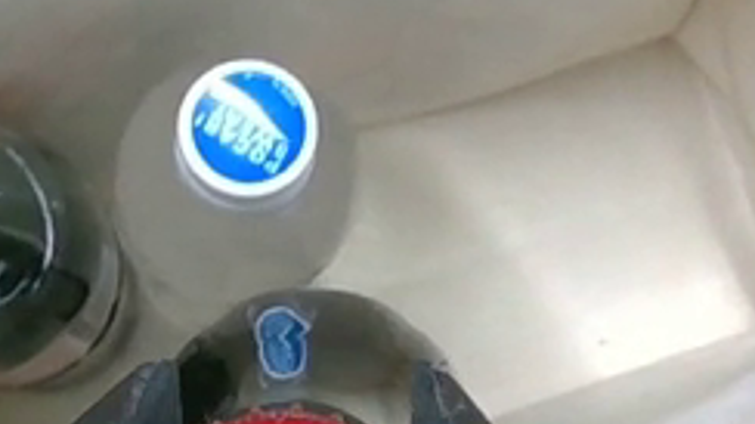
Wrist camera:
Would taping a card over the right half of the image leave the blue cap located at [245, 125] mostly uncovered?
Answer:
yes
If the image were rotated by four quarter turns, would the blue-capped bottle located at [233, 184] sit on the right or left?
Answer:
left
